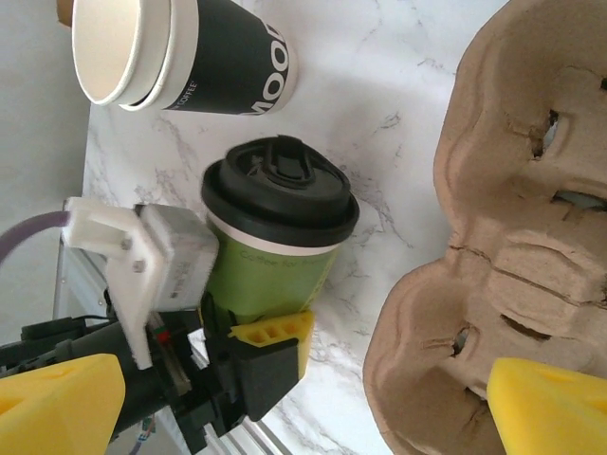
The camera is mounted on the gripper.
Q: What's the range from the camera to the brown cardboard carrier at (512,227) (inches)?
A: Around 5.7 in.
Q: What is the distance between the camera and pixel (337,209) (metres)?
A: Around 0.185 m.
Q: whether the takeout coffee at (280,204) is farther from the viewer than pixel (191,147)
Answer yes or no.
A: No.
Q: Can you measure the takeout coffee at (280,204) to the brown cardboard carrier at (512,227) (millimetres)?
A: Around 97 mm.
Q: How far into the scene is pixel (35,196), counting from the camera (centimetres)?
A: Around 58.2 cm.
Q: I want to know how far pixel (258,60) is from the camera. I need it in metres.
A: Around 0.239 m.
